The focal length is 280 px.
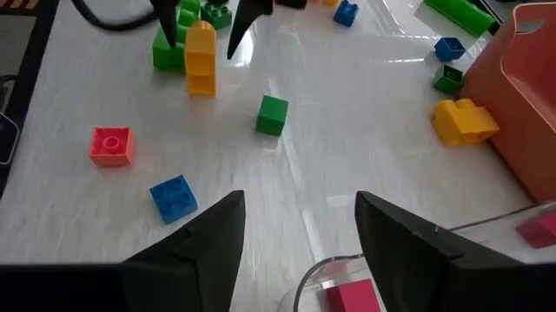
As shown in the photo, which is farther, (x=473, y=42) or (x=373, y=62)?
(x=473, y=42)

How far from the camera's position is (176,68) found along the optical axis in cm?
34.9

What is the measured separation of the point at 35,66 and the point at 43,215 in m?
0.183

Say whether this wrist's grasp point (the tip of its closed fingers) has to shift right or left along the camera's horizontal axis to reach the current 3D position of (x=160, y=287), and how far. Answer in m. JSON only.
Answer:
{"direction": "left", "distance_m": 0.029}

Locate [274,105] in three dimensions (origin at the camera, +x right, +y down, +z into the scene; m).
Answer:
(-0.004, -0.057, 0.310)

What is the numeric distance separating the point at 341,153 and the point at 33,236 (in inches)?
12.00

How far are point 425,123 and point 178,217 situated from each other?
33.7cm

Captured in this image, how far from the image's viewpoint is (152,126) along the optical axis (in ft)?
0.999

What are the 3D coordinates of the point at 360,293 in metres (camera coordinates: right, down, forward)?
(0.069, 0.115, 0.236)

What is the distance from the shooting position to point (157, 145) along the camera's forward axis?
0.295 meters

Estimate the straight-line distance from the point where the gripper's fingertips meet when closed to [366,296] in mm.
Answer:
173

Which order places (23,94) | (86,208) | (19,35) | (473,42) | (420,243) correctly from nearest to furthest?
(420,243), (86,208), (23,94), (19,35), (473,42)

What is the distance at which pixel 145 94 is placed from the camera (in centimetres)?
32.6

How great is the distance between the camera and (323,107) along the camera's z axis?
1.200 feet

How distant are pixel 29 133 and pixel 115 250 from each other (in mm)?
152

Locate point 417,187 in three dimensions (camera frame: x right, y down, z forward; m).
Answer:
(0.164, 0.036, 0.330)

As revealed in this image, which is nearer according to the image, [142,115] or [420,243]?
[420,243]

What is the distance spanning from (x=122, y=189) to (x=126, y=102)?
0.107 metres

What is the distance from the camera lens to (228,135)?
1.044 feet

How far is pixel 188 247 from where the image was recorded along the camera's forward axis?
0.063 metres

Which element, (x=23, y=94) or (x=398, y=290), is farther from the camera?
(x=23, y=94)

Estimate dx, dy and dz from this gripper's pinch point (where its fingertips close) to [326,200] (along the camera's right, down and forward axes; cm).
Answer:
(4.1, 2.8, 19.0)

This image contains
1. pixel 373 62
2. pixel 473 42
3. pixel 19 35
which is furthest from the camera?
pixel 473 42

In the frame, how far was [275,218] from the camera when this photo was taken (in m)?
0.279

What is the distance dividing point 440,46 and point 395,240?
19.07 inches

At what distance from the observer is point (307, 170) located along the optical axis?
314 mm

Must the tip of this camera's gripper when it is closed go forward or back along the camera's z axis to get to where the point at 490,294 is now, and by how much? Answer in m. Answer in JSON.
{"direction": "back", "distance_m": 0.059}
